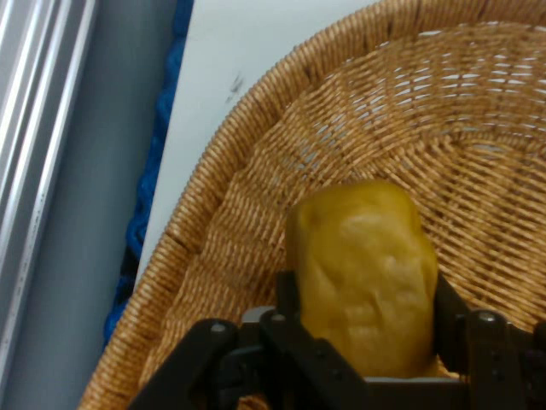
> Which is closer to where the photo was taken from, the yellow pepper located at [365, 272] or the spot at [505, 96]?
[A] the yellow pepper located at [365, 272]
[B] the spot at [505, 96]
A
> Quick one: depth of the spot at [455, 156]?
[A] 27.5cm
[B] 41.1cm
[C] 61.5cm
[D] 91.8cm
A
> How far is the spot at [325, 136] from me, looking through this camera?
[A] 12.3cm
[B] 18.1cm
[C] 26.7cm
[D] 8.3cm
C
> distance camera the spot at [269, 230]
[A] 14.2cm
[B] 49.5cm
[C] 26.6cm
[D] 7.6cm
C
